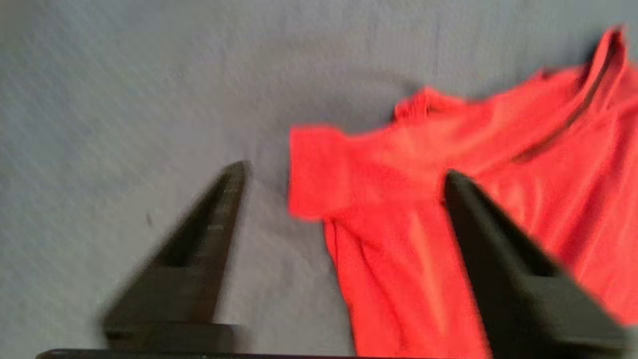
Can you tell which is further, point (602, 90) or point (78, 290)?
point (602, 90)

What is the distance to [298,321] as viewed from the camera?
23.1 centimetres

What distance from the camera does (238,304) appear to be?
219mm

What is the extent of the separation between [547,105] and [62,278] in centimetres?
38.8

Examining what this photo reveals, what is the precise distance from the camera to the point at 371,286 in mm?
236

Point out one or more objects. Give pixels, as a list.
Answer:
- sleeve (329,175)

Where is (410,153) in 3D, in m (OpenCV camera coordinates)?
(0.068, -0.023, 0.240)

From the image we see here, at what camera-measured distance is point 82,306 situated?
0.185m

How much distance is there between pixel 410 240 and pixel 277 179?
103 mm

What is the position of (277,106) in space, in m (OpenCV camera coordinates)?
(-0.028, -0.054, 0.226)

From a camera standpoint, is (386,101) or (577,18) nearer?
(386,101)

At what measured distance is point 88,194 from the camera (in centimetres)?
19.4

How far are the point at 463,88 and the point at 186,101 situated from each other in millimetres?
225

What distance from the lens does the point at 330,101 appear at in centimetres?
23.6

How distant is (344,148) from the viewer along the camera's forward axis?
0.742 feet

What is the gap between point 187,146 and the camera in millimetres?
211

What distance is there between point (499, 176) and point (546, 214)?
0.173ft
